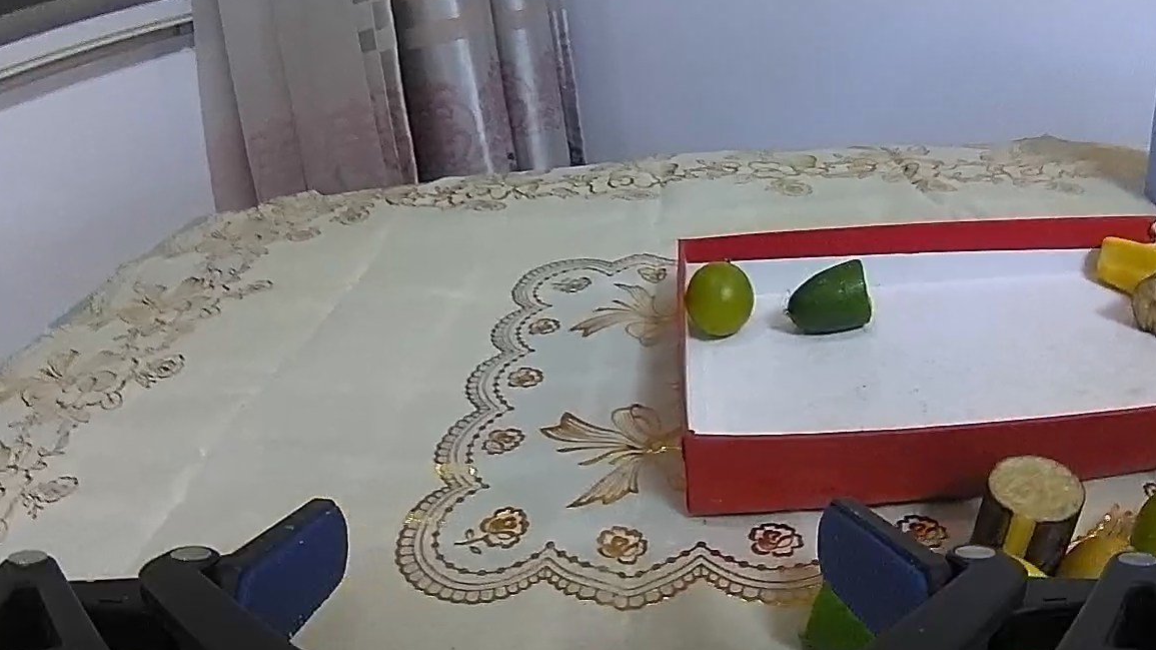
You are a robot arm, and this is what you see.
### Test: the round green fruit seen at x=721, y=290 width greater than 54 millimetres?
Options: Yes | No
No

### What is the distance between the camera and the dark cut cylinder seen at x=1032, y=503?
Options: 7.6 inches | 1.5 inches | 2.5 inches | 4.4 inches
7.6 inches

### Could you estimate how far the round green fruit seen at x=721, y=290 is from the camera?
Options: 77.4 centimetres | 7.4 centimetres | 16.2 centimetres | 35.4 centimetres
35.4 centimetres

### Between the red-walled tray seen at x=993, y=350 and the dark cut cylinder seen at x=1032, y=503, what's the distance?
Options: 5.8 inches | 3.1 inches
5.8 inches

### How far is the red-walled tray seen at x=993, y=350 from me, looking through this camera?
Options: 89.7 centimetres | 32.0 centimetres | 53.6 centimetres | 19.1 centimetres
32.0 centimetres

